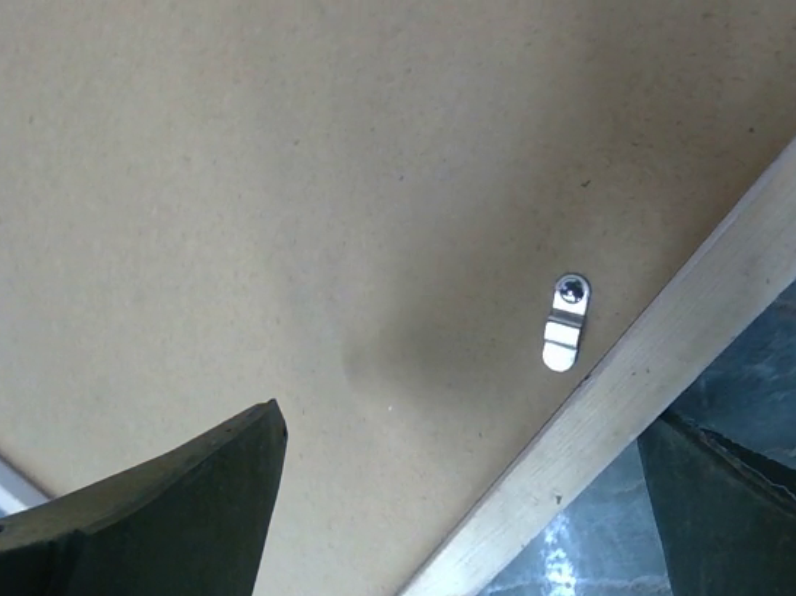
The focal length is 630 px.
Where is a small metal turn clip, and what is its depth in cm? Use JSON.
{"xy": [571, 300], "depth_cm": 14.4}
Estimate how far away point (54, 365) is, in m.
0.23
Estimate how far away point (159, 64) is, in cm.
16.1
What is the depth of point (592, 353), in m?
0.15
